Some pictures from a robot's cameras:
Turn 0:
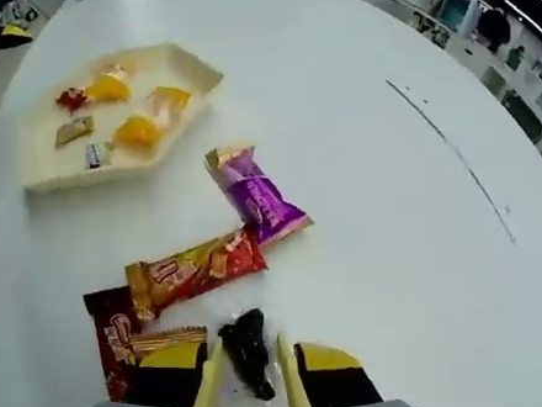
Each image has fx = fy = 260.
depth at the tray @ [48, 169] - 17.0 cm.
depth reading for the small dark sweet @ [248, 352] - 12.9 cm.
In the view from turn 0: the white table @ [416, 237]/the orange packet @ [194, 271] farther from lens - The white table.
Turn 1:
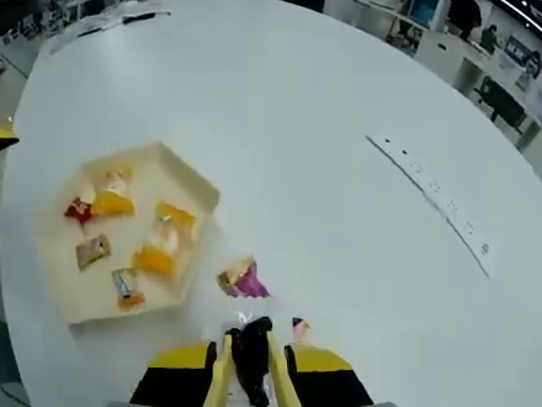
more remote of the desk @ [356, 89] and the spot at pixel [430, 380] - The desk @ [356, 89].
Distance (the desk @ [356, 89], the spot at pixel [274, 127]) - 24.4 cm.
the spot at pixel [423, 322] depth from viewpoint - 22.8 cm.
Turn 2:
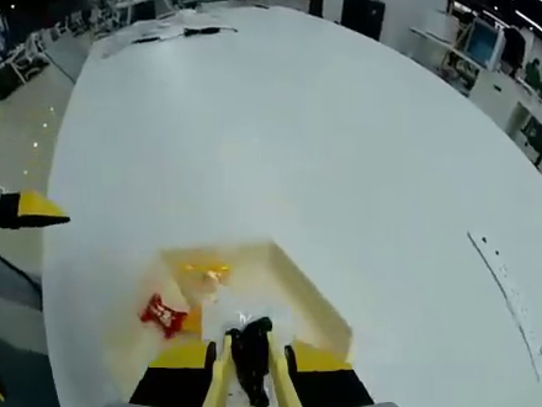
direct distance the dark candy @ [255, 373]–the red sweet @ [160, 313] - 13.7 cm.
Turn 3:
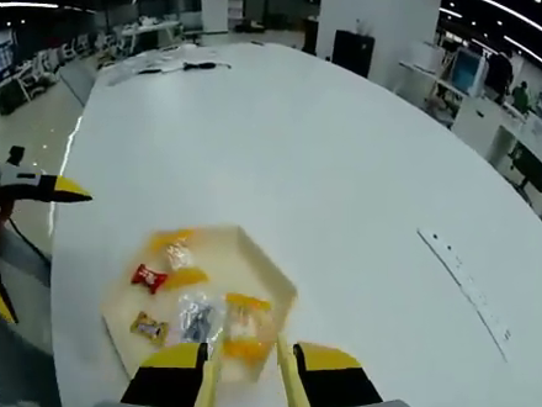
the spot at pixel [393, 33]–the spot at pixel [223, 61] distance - 204.0 cm.
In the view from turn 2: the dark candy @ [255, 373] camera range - 11.1 cm.
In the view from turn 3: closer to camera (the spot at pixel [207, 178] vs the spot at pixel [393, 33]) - The spot at pixel [207, 178].
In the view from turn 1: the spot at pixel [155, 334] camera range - 19.8 cm.
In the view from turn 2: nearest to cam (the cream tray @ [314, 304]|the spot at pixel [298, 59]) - The cream tray @ [314, 304].
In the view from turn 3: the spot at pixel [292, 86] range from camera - 85.3 cm.
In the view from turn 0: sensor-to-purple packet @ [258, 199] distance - 17.0 cm.
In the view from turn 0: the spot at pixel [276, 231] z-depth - 16.4 cm.
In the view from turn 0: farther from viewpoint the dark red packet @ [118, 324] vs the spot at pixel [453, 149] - The spot at pixel [453, 149].
